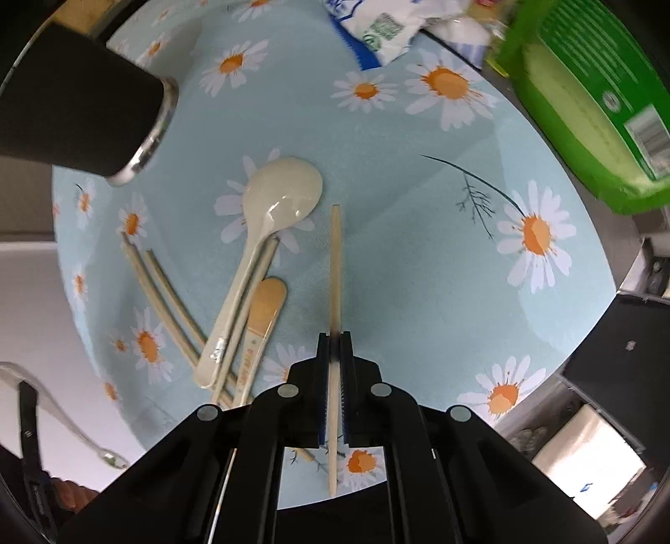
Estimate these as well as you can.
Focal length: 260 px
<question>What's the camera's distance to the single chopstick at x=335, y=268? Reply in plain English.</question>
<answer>Close to 133 mm.</answer>
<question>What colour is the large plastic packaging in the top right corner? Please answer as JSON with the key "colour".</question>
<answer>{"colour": "green"}</answer>
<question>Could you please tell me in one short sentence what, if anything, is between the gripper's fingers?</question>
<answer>A thin, light wooden stick like a chopstick is between the gripper's fingers.</answer>
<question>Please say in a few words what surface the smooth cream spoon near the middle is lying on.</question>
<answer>On the flower-patterned surface</answer>
